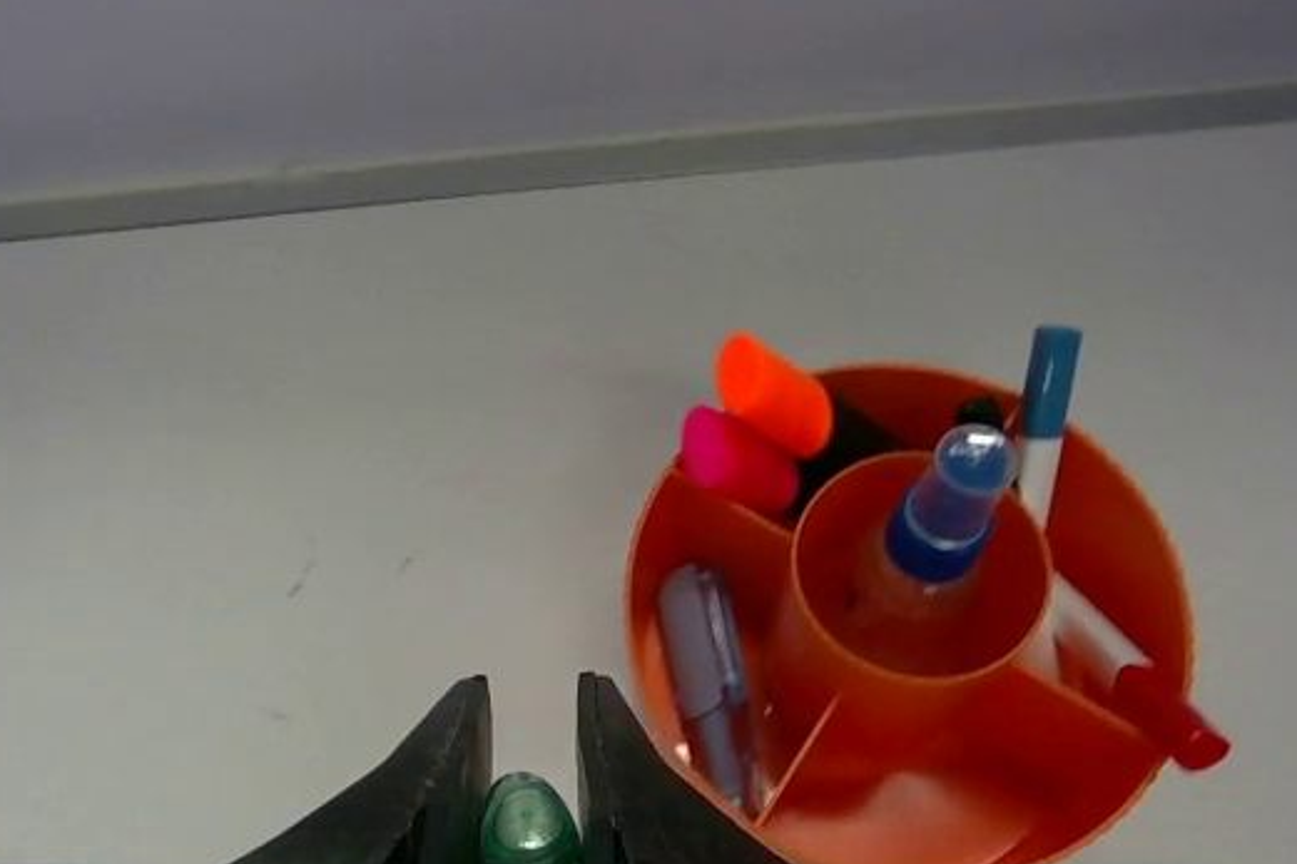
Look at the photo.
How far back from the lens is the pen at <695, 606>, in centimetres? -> 28.4 centimetres
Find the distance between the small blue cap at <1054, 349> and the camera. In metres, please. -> 0.264 metres
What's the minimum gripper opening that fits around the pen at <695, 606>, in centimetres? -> 2.0 centimetres
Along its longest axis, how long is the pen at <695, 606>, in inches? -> 2.7 inches
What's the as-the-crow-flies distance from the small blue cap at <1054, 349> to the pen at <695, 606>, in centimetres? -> 11.9 centimetres
